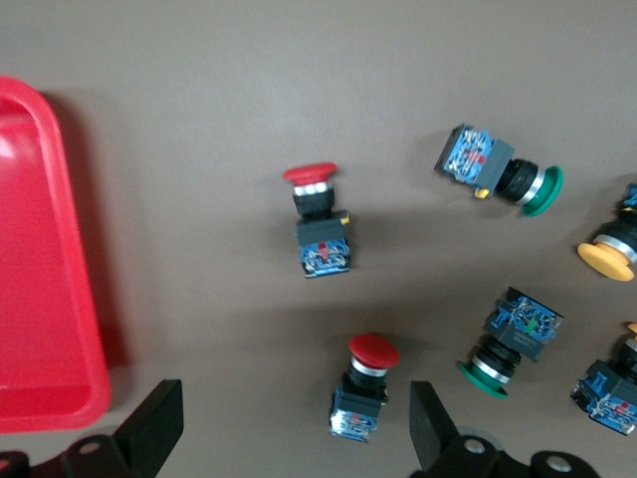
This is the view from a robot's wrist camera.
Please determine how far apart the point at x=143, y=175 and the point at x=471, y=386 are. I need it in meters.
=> 0.316 meters
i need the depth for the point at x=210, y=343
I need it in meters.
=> 0.324 meters
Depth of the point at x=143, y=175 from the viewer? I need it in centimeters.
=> 29.3 centimeters
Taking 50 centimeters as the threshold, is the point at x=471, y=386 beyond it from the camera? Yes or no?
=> no
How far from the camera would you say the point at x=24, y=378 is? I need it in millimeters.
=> 340 millimeters
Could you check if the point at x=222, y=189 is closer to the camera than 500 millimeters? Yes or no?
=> yes
